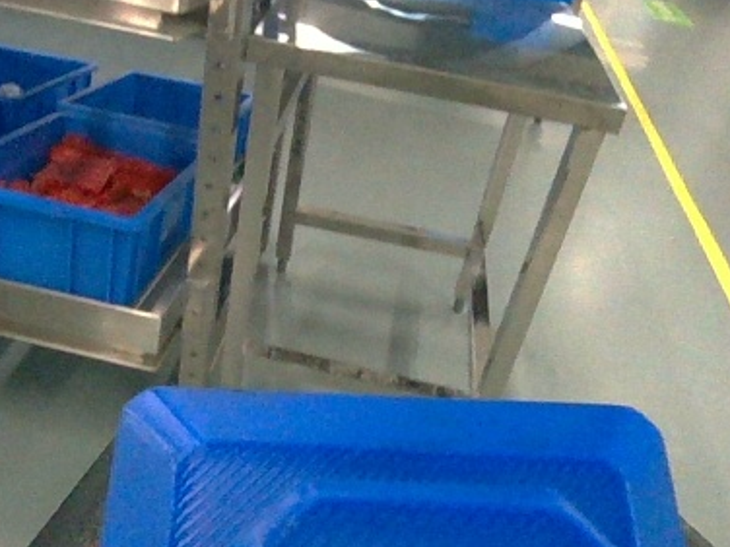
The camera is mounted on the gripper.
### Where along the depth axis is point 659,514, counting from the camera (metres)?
It's roughly 0.069 metres from the lens.

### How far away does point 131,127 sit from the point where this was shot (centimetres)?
About 156.1 centimetres from the camera.

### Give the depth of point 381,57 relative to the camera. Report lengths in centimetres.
Point 381,57 sits about 115.0 centimetres away.

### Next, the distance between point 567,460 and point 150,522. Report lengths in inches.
Straight line: 1.4 inches.

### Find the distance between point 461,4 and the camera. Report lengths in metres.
Somewhere near 1.513 metres.

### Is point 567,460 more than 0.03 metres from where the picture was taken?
Yes.

